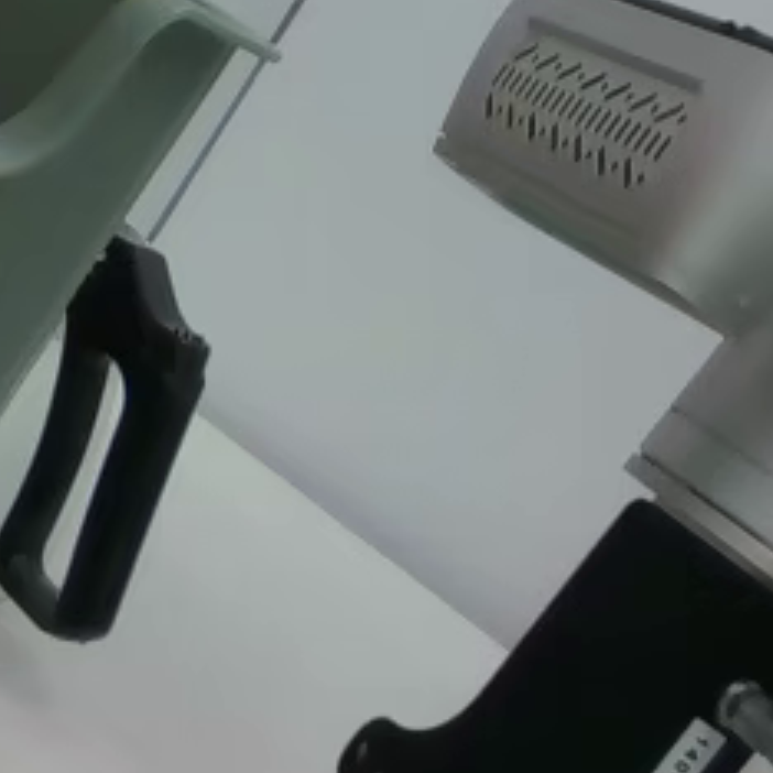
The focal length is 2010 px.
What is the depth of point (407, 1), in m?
0.96
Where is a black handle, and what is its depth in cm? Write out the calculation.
Pixel: (127, 315)
Endpoints: (43, 625), (164, 261)
Size in the image = √((164 - 43)² + (625 - 261)²) = 384 px
True size ≈ 10.6 cm
Depth = focal length · true size / size in the image = 2010 · 10.6 / 384 = 55.5 cm
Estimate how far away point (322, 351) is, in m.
0.97
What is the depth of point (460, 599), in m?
0.94
